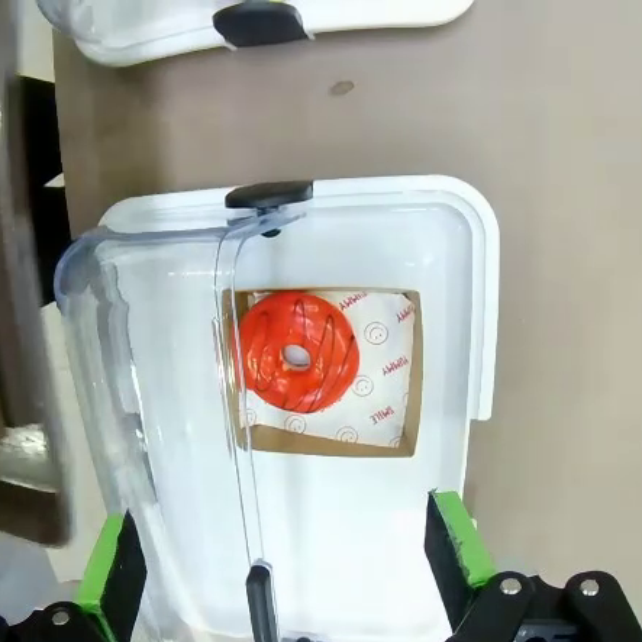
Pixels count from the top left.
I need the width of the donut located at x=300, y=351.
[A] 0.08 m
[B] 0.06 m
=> [A]
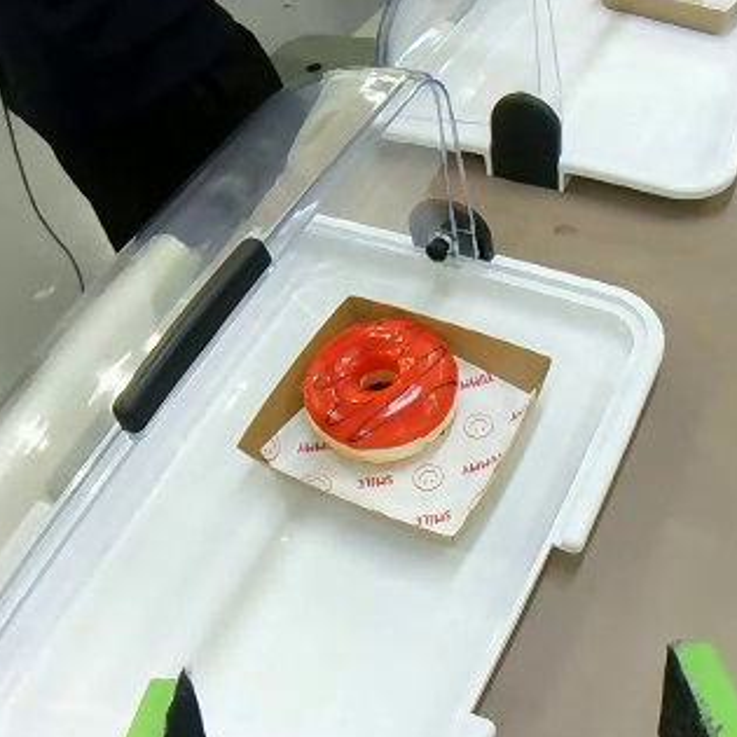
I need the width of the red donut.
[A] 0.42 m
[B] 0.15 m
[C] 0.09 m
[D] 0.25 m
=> [C]
